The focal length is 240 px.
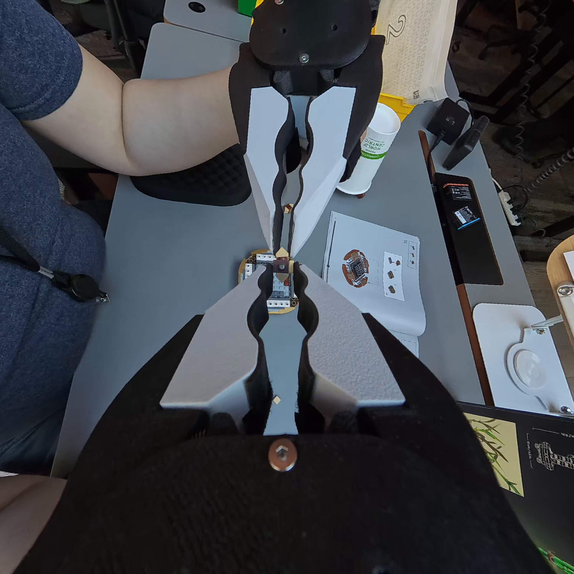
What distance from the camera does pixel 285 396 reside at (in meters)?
0.326

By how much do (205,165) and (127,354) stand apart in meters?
0.300

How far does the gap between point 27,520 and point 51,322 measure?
0.160 meters

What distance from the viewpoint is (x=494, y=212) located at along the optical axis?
0.528 meters

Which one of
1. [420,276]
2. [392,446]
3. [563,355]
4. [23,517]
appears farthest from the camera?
[563,355]

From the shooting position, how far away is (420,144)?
0.544 meters

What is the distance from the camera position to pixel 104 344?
11.77 inches

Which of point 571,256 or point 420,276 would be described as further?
point 420,276

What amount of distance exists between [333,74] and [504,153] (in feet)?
8.260

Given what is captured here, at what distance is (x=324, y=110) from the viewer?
0.460 feet

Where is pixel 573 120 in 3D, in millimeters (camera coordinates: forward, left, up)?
(1440, -1713, 993)

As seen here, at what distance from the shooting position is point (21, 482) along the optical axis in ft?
0.671

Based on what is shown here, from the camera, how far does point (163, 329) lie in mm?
318

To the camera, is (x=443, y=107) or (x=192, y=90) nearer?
(x=192, y=90)

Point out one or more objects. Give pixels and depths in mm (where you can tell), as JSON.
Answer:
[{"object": "paper cup", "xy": [379, 146], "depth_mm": 354}, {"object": "dark brown brick", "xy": [281, 266], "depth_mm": 150}, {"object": "open instruction booklet", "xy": [372, 270], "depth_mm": 415}, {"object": "round gold-rimmed base build", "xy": [279, 310], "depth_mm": 343}, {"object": "loose tan tile", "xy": [276, 400]}]

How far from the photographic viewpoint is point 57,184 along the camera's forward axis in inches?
10.43

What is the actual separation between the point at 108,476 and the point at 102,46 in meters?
1.973

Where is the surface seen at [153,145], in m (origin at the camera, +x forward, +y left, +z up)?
(0.294, 0.163, 0.173)
